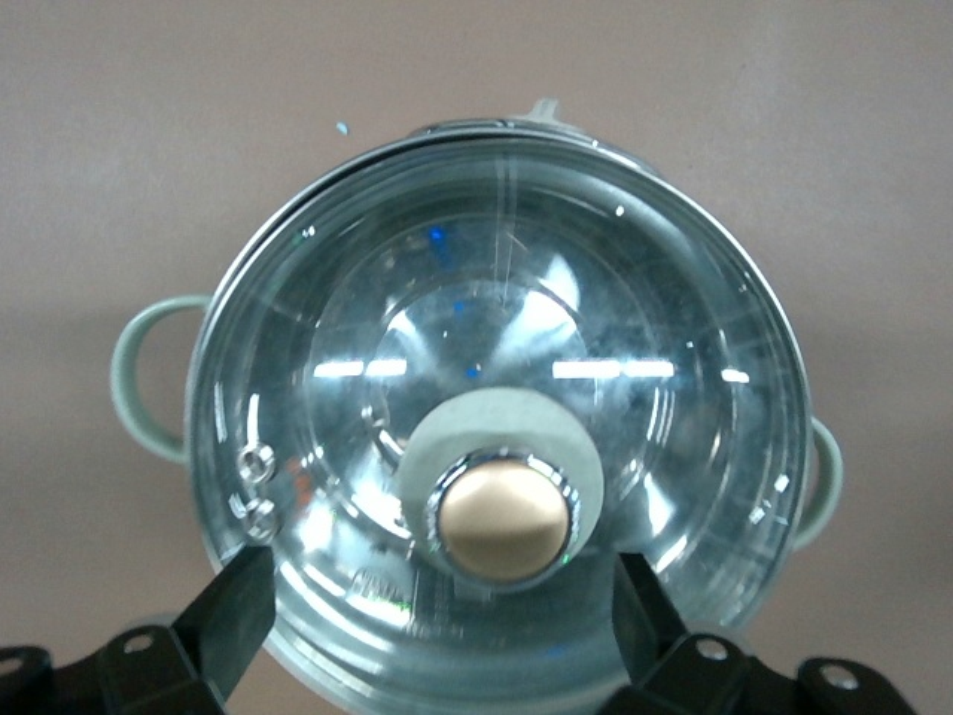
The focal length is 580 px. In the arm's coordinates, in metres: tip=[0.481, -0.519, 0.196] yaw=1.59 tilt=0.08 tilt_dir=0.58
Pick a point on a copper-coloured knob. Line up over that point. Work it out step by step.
Copper-coloured knob: at (504, 514)
Where the gripper would land: (445, 564)
Offset right in the image ≈ 0.018 m
Offset up in the image ≈ 0.016 m
Image right, in the arm's axes = (cos(yaw), sin(yaw)) = (cos(1.59), sin(1.59)) = (-0.019, 1.000)
Image up, in the arm's axes = (-sin(yaw), cos(yaw)) = (-1.000, -0.019)
Move = offset right * image right + offset up * image up = 0.018 * (-0.019, 1.000) + 0.016 * (-1.000, -0.019) = (-0.016, 0.018) m
New position = tip + move = (0.481, -0.519) + (-0.016, 0.018) = (0.465, -0.501) m
Distance to move = sqrt((-0.016)^2 + 0.018^2) = 0.024 m
Lined up to begin with (within 0.02 m)? 0.024 >= 0.02, so no
